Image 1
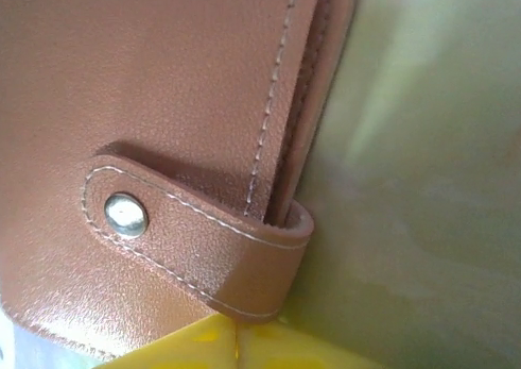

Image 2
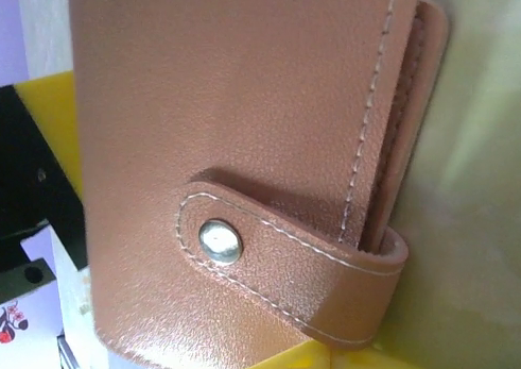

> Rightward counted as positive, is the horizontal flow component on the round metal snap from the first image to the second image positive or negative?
Positive.
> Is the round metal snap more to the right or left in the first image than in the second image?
Left.
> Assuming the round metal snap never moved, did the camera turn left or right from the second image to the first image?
Right.
